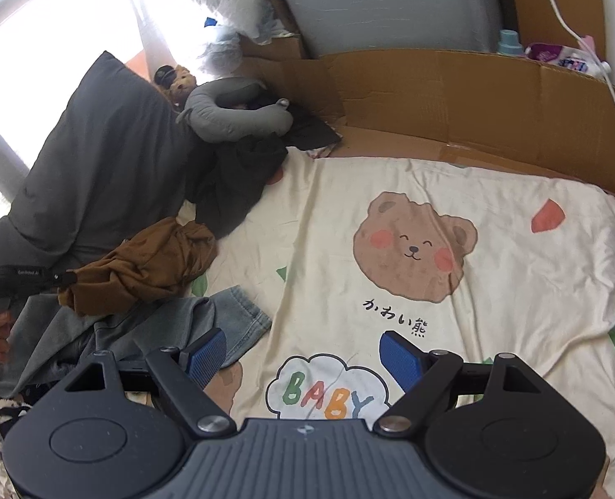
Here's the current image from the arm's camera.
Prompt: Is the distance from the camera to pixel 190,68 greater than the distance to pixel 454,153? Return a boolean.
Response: True

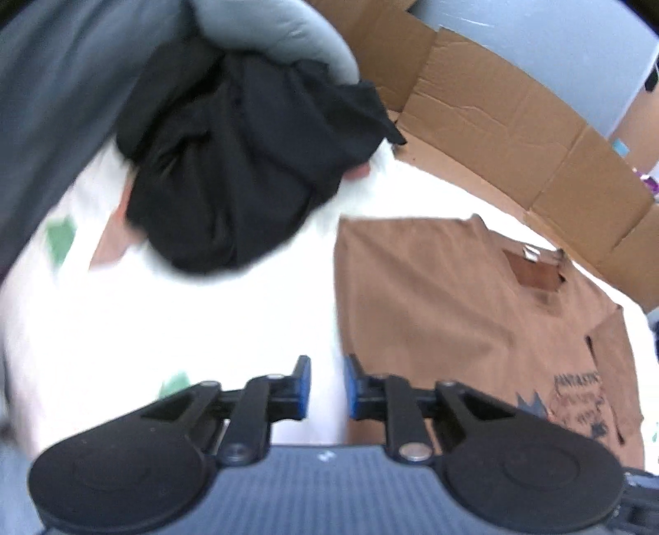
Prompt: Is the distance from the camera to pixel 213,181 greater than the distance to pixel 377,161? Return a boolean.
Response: False

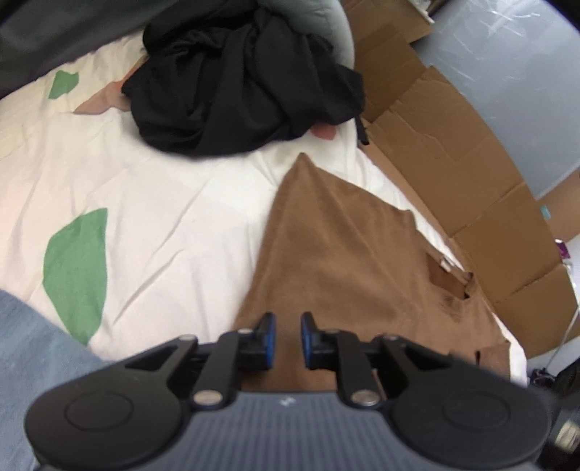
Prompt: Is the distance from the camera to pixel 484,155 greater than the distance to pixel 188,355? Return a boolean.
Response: True

